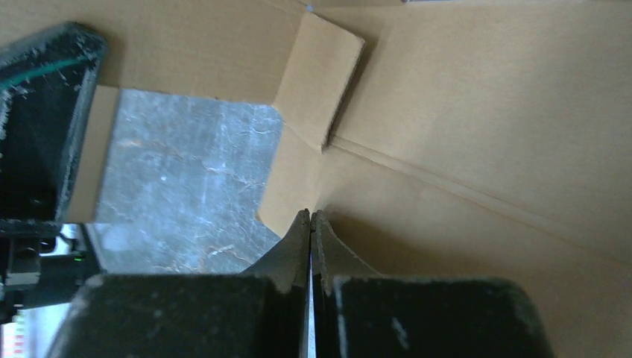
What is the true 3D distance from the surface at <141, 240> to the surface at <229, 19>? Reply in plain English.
Best guess: 26.0 cm.

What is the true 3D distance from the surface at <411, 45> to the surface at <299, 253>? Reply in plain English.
Best guess: 9.5 cm.

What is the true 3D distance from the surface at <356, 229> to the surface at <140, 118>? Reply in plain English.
Best guess: 31.4 cm.

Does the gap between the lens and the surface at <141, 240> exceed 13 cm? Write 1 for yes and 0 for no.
1

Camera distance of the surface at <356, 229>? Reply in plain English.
Depth: 14.3 cm.

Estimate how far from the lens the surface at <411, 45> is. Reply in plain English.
About 13.1 cm from the camera.

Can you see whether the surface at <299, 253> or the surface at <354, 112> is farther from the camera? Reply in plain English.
The surface at <354, 112>, by depth.

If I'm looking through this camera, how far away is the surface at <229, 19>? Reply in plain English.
About 14.2 cm from the camera.

